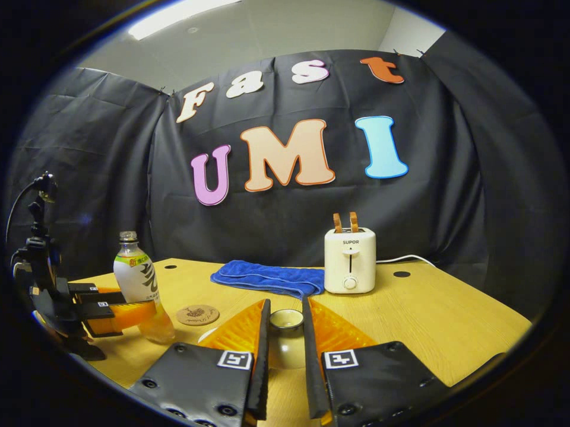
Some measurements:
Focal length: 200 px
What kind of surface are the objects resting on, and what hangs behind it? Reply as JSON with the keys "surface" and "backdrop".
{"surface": "light wood-coloured table", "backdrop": "black cloth curtain with colourful letters on it"}
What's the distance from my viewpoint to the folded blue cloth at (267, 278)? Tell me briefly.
Somewhere near 49.1 cm.
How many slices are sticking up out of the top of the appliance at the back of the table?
Two slices
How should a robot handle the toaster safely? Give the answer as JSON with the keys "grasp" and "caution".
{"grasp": "hold it by the sides of its body, keeping it upright", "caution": "avoid the top slots, which may be hot, and don't pull on the power cord"}
